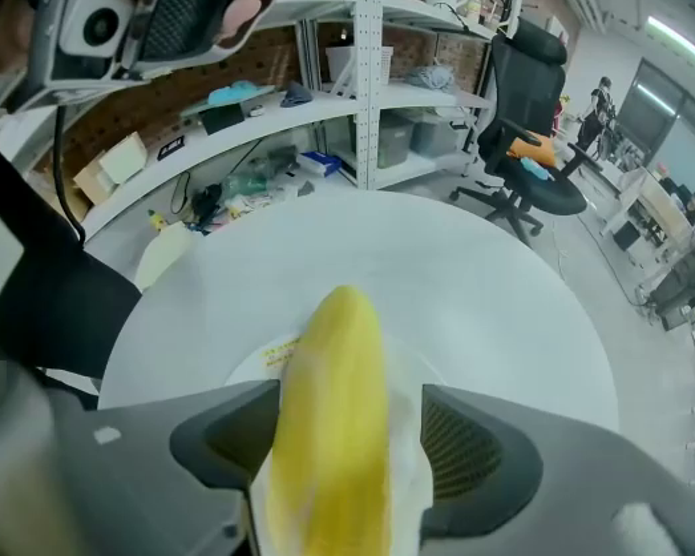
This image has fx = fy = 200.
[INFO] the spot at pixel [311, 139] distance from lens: 112 centimetres
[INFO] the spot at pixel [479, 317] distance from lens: 14 centimetres
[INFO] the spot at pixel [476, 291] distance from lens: 15 centimetres
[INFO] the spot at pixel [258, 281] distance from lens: 16 centimetres
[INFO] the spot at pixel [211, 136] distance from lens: 51 centimetres
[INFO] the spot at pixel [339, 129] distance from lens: 116 centimetres
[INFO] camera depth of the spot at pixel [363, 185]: 95 centimetres
